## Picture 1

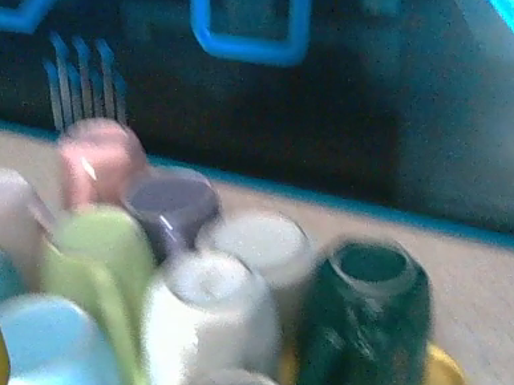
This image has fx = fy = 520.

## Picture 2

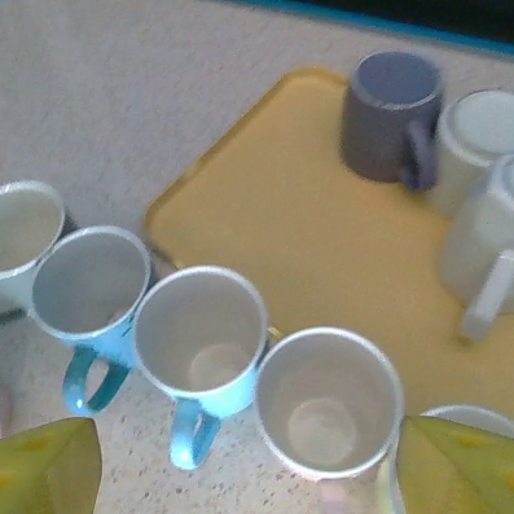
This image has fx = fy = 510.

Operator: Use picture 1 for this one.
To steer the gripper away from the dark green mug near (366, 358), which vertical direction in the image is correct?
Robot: up
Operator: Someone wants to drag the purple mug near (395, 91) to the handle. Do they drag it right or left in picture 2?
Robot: left
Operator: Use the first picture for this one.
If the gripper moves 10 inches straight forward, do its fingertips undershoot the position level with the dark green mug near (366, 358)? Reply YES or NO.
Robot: NO.
